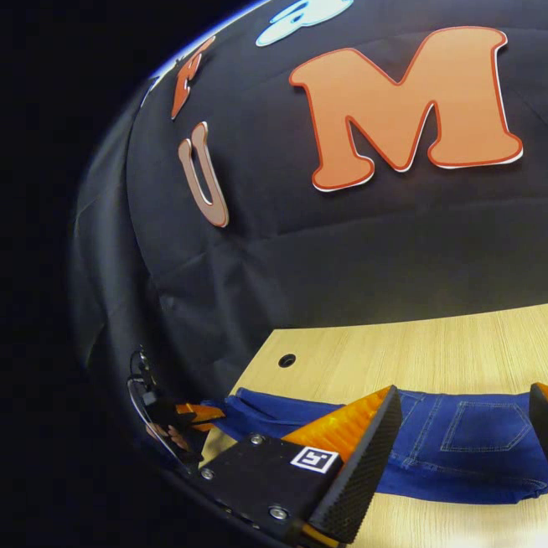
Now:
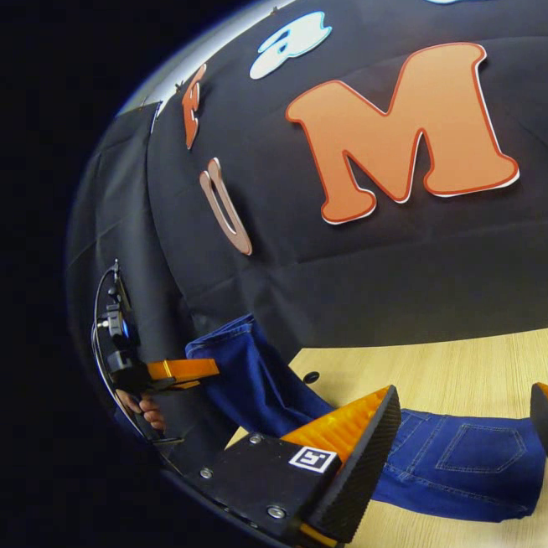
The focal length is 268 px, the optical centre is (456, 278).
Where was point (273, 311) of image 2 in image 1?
[245, 289]
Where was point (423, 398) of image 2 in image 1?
[412, 376]
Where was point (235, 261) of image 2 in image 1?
[206, 235]
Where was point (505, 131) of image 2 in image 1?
[514, 112]
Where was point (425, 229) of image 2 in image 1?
[421, 200]
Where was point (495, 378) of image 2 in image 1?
[484, 355]
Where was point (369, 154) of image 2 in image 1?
[374, 121]
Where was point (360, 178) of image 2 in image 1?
[361, 144]
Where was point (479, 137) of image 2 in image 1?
[489, 114]
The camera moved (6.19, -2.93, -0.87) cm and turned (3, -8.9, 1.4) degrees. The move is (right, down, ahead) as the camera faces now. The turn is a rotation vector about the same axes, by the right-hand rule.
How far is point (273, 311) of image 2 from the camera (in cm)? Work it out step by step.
In image 1: (245, 289)
Lens distortion: too large to triangulate
Estimated depth: about 66.5 cm
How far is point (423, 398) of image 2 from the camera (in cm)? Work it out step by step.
In image 1: (412, 376)
Lens distortion: too large to triangulate
Estimated depth: about 49.6 cm
